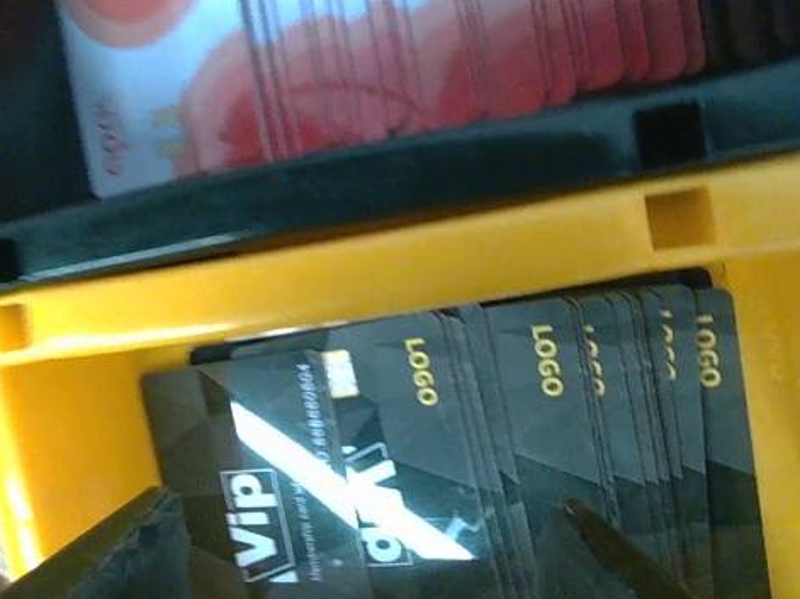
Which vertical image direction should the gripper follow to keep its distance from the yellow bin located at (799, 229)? Down
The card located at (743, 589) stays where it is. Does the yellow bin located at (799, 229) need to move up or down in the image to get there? Down
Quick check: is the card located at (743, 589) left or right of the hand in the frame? Right
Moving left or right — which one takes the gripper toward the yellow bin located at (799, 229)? Right
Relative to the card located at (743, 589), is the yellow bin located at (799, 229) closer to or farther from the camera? Closer
